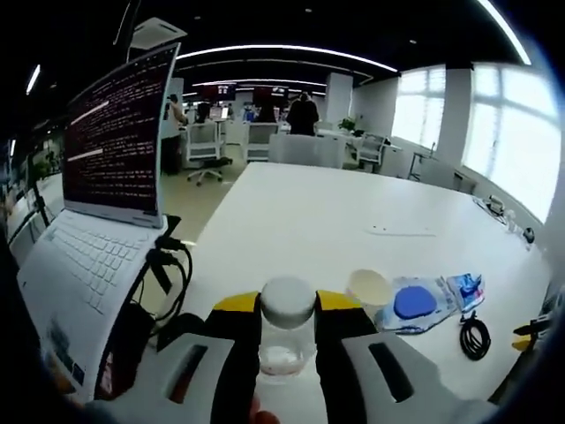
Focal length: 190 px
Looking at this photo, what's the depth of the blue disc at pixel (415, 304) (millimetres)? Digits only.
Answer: 261
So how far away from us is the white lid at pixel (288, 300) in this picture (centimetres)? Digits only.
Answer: 9.6
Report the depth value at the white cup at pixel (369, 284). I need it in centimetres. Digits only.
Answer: 23.4
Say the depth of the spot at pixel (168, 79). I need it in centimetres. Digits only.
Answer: 14.7
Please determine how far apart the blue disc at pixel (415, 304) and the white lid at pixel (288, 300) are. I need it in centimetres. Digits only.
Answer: 32.0
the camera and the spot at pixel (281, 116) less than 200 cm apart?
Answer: no
